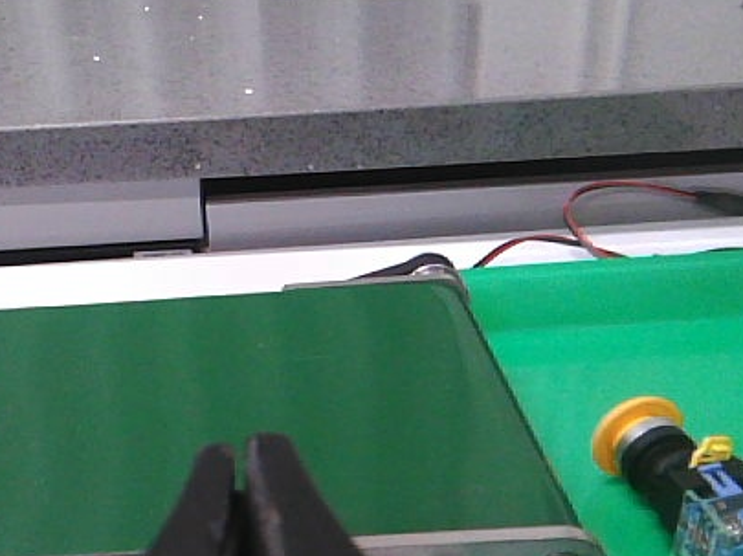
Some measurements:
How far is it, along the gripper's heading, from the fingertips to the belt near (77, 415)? About 163 mm
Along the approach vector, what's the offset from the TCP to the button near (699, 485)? About 149 mm
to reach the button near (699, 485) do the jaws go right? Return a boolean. True
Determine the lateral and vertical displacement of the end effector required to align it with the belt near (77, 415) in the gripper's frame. Left: 54 mm, down: 80 mm
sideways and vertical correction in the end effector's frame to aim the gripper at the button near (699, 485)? Right: 148 mm, down: 99 mm
